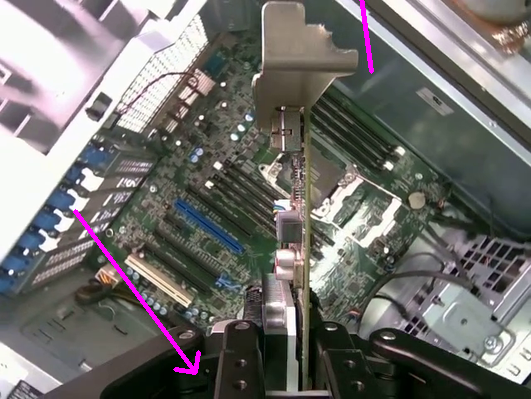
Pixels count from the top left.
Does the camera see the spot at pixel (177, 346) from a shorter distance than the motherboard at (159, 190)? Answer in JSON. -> {"value": true}
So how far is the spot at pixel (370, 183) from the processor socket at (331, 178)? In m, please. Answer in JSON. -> {"value_m": 0.045}
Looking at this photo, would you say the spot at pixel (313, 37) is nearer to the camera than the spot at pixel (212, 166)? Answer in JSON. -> {"value": true}
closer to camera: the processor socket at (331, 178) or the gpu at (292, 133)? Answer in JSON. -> {"value": "gpu"}
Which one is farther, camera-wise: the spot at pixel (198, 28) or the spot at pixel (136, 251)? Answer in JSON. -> {"value": "spot at pixel (136, 251)"}
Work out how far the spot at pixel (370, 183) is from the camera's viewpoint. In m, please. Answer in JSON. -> {"value_m": 0.368}
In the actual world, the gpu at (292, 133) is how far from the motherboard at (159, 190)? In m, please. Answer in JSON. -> {"value_m": 0.279}
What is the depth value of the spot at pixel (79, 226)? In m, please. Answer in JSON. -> {"value_m": 0.288}
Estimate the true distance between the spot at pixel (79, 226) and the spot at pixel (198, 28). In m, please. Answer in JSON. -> {"value_m": 0.202}
